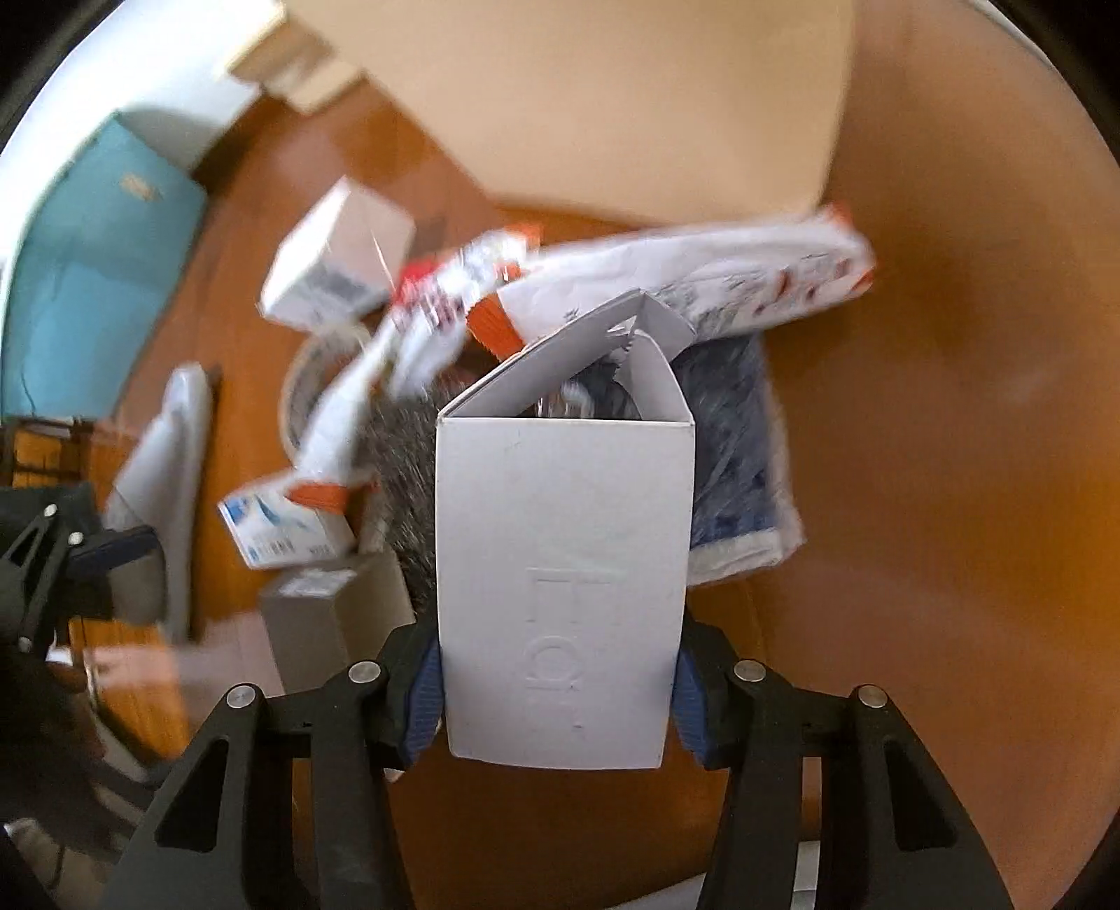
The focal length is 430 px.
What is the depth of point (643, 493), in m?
0.091
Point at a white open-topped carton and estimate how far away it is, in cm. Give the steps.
Position in the image: (564, 582)
Opposite edges: (435, 529), (689, 529)
Apparent span = 689 - 435 = 254 px
Actual span ≈ 5.7 cm
Distance from the camera = focal length × actual span / apparent span = 430 × 5.7 / 254 = 9.6 cm
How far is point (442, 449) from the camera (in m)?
0.095
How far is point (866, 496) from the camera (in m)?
0.149
